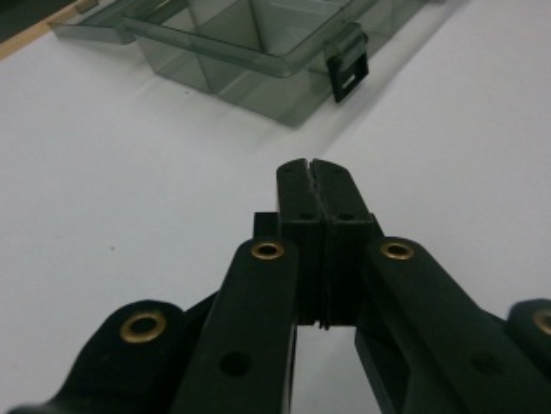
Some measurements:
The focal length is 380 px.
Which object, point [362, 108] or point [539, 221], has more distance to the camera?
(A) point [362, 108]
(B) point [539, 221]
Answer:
A
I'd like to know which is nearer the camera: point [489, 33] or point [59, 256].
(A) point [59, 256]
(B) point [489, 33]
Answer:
A
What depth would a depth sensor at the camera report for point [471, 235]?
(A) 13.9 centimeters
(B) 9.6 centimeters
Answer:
A
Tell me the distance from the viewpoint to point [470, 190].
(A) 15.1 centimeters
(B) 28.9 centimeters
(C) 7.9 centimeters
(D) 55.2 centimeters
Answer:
A
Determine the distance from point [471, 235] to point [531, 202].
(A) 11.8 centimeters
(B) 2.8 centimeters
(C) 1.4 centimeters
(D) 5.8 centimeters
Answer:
B
